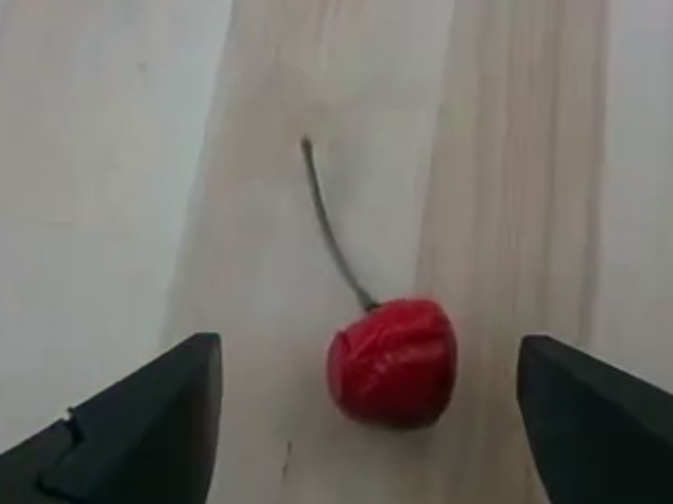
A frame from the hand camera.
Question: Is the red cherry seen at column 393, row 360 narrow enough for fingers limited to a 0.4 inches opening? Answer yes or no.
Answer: No.

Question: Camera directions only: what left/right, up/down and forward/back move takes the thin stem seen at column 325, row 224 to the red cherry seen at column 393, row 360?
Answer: 0.4 inches right, 0.9 inches down and 0.8 inches back.

